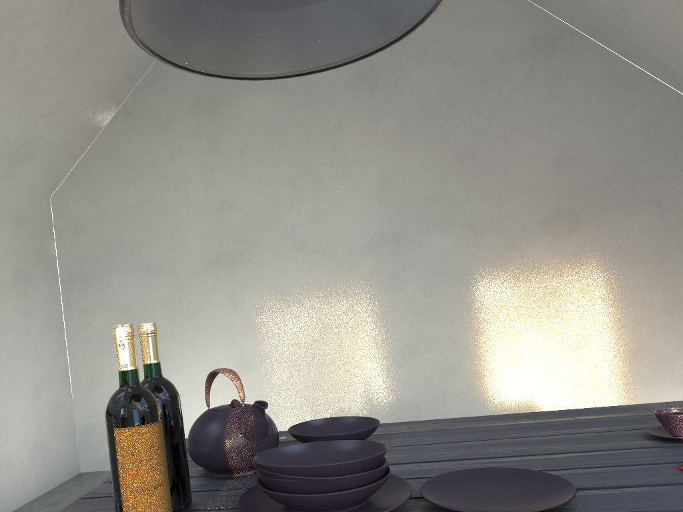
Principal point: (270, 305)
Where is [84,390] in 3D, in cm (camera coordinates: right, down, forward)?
(-158, 72, 495)

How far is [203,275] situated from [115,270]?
767 mm

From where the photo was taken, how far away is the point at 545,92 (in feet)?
14.2

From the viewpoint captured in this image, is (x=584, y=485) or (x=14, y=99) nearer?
(x=584, y=485)

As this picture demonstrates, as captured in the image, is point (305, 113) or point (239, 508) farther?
point (305, 113)

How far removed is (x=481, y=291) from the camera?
4410mm

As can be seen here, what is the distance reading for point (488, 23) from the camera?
4408 millimetres

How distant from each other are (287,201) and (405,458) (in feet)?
11.8

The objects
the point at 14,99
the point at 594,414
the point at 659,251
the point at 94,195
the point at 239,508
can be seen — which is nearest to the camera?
the point at 239,508

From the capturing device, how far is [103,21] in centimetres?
404

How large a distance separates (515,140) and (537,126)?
184 millimetres

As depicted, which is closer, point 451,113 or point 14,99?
point 14,99

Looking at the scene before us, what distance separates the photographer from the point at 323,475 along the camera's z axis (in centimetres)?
89

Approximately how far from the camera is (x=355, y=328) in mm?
4569

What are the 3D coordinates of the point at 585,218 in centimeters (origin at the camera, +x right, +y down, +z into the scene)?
(233, -64, 429)

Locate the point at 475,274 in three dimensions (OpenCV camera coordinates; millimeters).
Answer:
(1561, -238, 4417)

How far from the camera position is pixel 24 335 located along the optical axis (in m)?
4.39

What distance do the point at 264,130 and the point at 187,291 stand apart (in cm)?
145

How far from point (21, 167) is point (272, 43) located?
399 cm

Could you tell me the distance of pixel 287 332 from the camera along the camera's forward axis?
4657 millimetres

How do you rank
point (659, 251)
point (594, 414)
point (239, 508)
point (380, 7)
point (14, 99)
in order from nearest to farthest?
1. point (380, 7)
2. point (239, 508)
3. point (594, 414)
4. point (14, 99)
5. point (659, 251)

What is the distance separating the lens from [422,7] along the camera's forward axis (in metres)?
0.82

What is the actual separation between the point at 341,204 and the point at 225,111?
4.00ft
